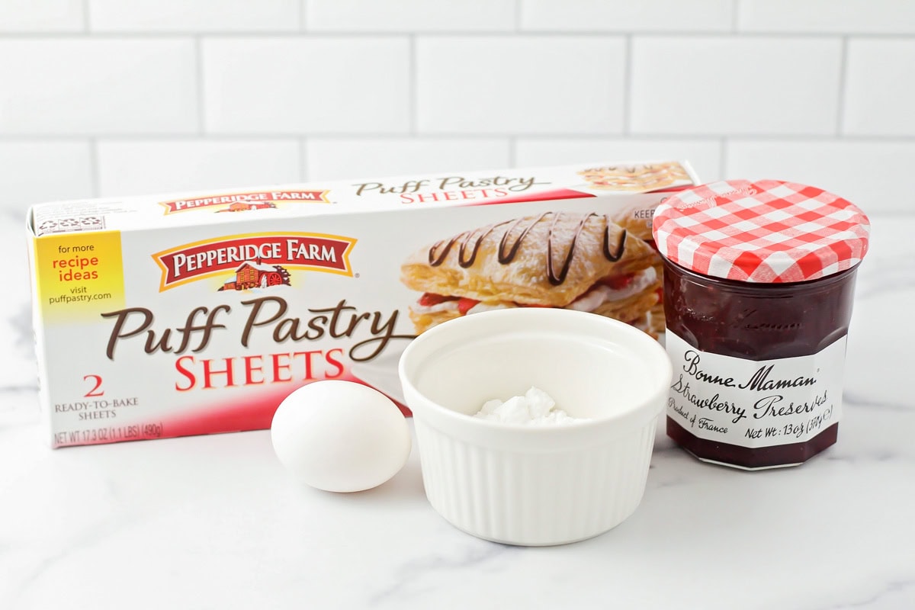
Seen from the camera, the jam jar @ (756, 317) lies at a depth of 23 inches.
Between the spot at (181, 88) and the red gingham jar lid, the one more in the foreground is the red gingham jar lid.
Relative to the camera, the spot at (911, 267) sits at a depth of 32 inches.
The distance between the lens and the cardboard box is 26 inches.
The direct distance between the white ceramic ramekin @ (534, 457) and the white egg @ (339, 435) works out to 3 inches.
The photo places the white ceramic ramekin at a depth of 22 inches.
